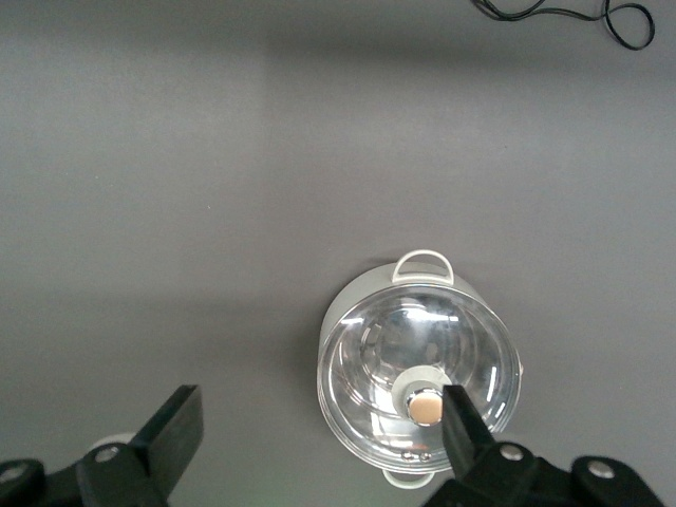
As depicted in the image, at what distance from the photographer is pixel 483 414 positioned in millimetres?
533

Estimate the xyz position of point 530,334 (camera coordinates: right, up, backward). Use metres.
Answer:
(0.284, -0.119, -0.608)

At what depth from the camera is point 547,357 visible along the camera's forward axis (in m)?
0.61

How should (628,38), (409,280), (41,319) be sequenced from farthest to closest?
1. (41,319)
2. (628,38)
3. (409,280)

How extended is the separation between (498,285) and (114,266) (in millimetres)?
563

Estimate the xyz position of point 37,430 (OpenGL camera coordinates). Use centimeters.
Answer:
(-47.8, -27.6, -63.8)

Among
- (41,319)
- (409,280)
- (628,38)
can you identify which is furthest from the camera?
(41,319)

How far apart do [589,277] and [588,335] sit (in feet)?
0.29

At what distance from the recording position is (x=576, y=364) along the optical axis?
2.021ft

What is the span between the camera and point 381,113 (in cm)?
56.0

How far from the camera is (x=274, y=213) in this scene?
1.911ft

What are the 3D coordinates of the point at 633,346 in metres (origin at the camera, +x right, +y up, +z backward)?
(0.441, -0.139, -0.610)

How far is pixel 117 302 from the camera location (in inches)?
23.83

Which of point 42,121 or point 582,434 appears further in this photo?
point 582,434

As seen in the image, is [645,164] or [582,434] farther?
[582,434]

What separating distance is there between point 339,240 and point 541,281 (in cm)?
30.1

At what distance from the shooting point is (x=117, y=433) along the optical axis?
0.64 m

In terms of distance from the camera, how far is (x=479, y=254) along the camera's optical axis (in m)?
0.59

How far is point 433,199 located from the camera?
57.8 cm

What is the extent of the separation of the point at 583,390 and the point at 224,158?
2.094ft

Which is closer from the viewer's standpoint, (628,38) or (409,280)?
(409,280)

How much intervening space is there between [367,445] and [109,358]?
1.352ft

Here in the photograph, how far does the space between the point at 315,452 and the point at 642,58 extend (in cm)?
73.6
